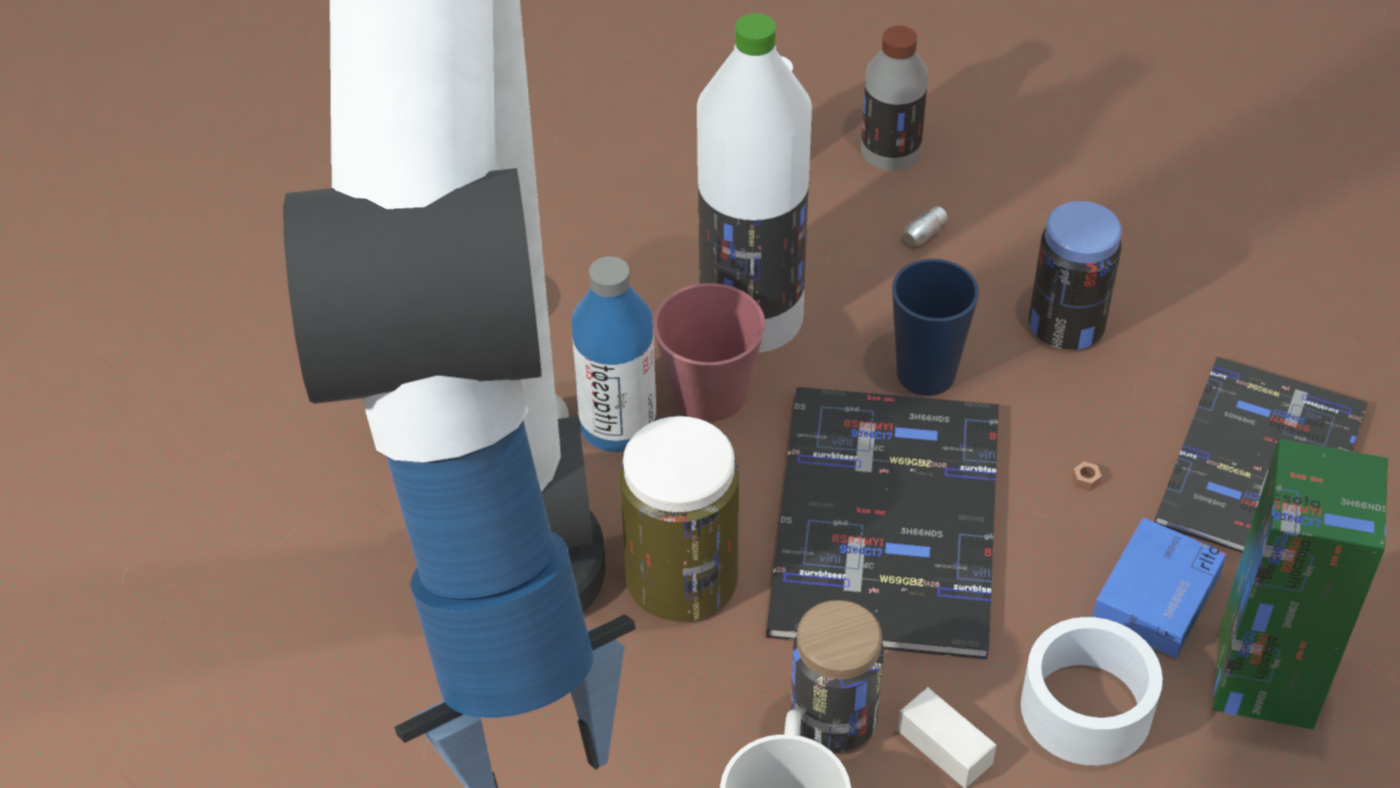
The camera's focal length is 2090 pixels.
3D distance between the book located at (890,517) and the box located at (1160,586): 21 cm
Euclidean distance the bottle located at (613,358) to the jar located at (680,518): 18 cm
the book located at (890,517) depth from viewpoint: 162 cm
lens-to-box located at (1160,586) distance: 156 cm
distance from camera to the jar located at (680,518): 147 cm
